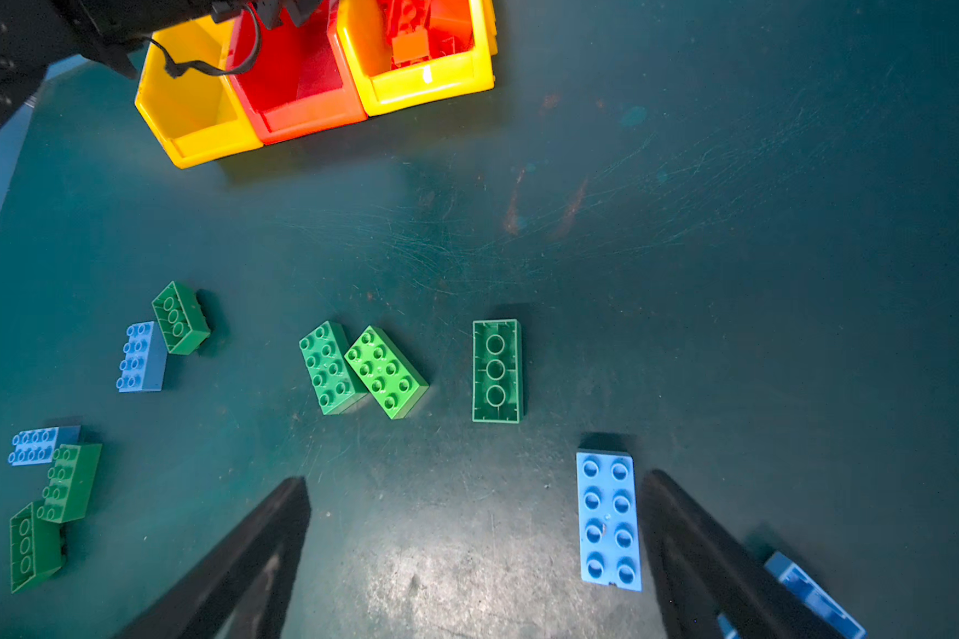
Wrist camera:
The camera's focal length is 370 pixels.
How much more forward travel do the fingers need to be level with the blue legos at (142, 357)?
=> Roughly 237 mm.
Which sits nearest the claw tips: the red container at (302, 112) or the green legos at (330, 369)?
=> The green legos, it's closer.
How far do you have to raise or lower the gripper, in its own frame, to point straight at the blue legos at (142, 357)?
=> Go 134 mm down.
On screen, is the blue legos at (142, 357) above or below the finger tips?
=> The blue legos at (142, 357) appears above the finger tips in the shot.
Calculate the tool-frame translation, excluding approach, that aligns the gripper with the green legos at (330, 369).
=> It's 98 mm left and 96 mm down.
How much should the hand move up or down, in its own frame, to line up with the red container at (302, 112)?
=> You'd move 69 mm up.
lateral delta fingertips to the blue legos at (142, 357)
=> Just about 309 mm left.
